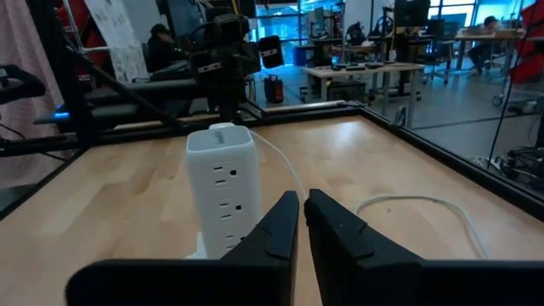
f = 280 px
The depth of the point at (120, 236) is 14 in.
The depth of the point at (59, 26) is 24 in.
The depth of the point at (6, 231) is 15 in.
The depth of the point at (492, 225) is 13 in.
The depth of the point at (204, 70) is 21 in.
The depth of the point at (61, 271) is 12 in.
